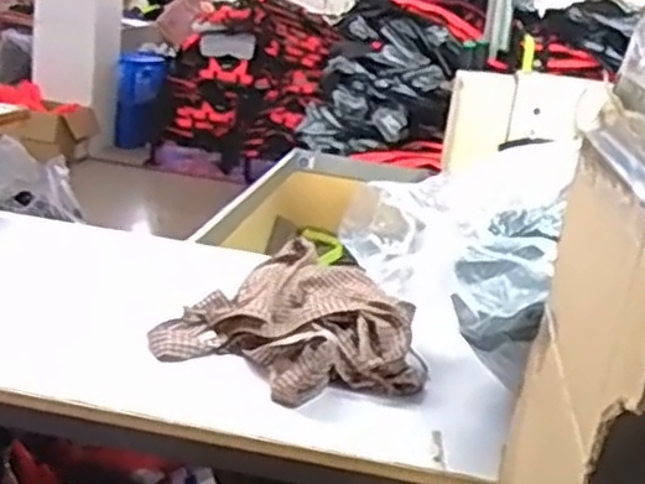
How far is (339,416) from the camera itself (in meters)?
1.005

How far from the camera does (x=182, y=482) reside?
112.6 cm

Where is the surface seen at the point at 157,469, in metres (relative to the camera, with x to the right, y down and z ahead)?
(-0.215, 0.297, 1.129)

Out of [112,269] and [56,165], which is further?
[56,165]

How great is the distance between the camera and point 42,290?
1.381 metres

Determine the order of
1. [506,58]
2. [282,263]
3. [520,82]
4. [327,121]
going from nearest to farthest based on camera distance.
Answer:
[282,263]
[520,82]
[506,58]
[327,121]

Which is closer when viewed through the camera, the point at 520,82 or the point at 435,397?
the point at 435,397

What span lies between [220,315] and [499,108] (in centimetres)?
97.3

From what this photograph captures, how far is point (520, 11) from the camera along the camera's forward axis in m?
2.516

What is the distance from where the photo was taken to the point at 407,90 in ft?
8.020

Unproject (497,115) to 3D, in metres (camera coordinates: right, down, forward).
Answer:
(0.370, -0.267, 1.842)

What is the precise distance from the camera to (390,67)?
8.111 ft

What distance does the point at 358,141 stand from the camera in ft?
8.369

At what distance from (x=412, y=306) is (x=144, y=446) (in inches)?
14.84

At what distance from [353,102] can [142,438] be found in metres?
1.721

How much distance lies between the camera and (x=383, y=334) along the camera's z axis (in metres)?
1.077

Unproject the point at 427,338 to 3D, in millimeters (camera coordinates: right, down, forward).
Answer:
(135, 124, 1113)

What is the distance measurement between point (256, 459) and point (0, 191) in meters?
2.056

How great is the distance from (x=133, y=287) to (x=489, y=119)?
2.787 feet

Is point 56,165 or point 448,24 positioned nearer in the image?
point 448,24

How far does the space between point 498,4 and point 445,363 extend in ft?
4.628

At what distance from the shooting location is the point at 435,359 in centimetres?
110.9

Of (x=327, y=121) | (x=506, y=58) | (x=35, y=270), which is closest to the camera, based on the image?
(x=35, y=270)
